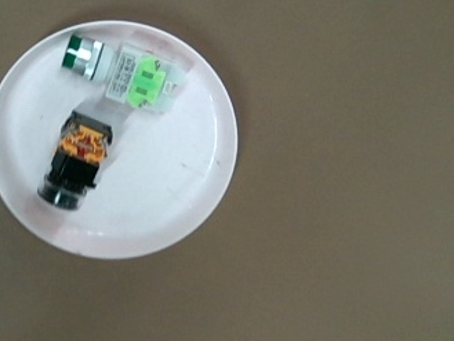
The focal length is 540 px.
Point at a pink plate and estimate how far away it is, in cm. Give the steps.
Pixel: (167, 177)
Edge pixels: (111, 21), (111, 258)
Size in the image = 258 - 21 = 237 px
True size ≈ 18.5 cm
Distance from the camera = focal length * true size / size in the image = 540 * 18.5 / 237 = 42.2 cm
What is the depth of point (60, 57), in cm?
37.8
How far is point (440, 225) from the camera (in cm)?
48.3
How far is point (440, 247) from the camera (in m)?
0.493
